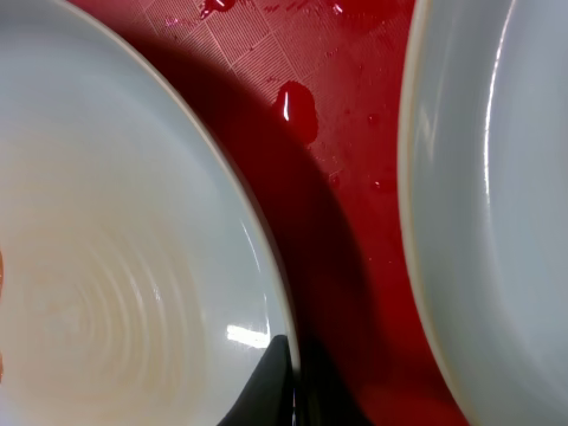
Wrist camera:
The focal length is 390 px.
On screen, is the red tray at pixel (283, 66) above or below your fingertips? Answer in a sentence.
In the picture, the red tray at pixel (283, 66) is above the fingertips.
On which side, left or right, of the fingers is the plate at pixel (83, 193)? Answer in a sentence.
I'm going with left.
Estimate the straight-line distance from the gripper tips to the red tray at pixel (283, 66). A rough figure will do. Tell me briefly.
Something like 7 cm.
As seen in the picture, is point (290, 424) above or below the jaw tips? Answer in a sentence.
Point (290, 424) appears below the jaw tips in the picture.
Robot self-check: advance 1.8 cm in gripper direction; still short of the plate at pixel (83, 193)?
yes
